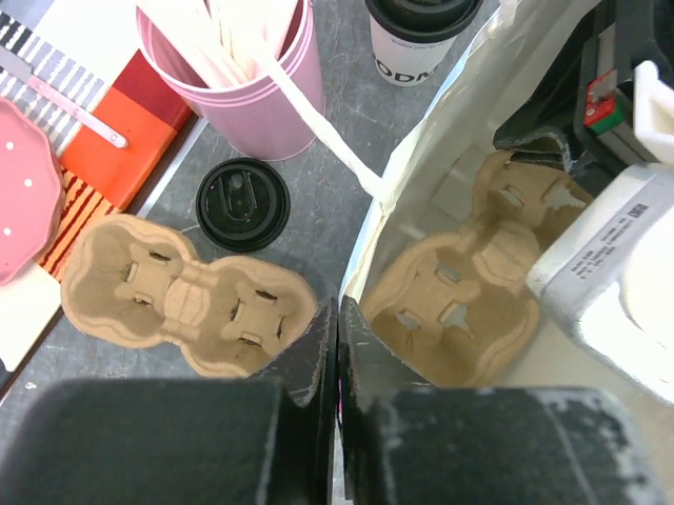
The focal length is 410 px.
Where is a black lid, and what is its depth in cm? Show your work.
Location: (242, 197)
Endpoints: (210, 172), (276, 238)
Apparent size = sqrt((276 - 210)^2 + (238 - 172)^2) = 93 px
Actual size: about 8.5 cm
Depth = focal length * actual size / apparent size = 410 * 8.5 / 93 = 37.5 cm
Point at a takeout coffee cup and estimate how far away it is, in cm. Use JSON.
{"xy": [415, 32], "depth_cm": 28.6}
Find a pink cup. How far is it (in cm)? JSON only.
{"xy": [254, 115], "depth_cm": 28.4}
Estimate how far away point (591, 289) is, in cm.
8.3
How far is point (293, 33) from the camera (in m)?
0.274
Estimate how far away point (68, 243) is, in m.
0.394
